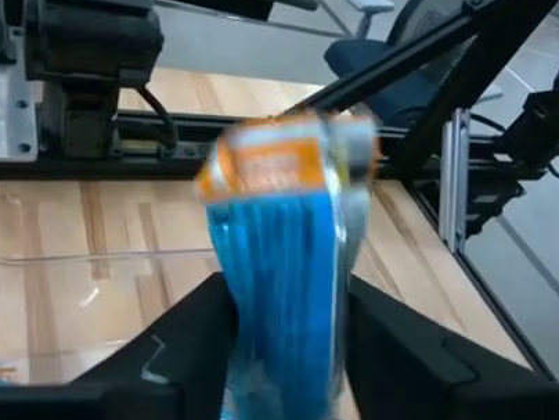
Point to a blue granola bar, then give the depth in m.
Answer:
(281,237), 0.086 m

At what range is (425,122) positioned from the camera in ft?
1.62

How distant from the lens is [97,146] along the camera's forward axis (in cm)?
34.5

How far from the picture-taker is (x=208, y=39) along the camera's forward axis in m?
2.21

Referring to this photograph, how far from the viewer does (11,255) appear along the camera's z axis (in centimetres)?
29.1

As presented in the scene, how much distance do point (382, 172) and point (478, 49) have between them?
15.6 centimetres

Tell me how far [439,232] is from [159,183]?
30.2cm

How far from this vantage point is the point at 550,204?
250.6 centimetres

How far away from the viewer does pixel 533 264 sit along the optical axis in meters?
2.06

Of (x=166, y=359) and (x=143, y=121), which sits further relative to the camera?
(x=143, y=121)

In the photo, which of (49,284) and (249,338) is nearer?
(249,338)

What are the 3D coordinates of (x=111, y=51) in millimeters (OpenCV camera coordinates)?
(-108, -101, 278)

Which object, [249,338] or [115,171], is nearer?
[249,338]

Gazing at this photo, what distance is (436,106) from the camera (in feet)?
1.57

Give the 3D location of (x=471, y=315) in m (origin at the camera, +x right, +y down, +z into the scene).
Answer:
(0.178, 0.099, 0.433)

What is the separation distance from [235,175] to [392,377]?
0.05 m

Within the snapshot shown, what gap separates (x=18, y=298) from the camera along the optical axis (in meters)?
0.27

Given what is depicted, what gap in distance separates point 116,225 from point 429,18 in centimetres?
193.0
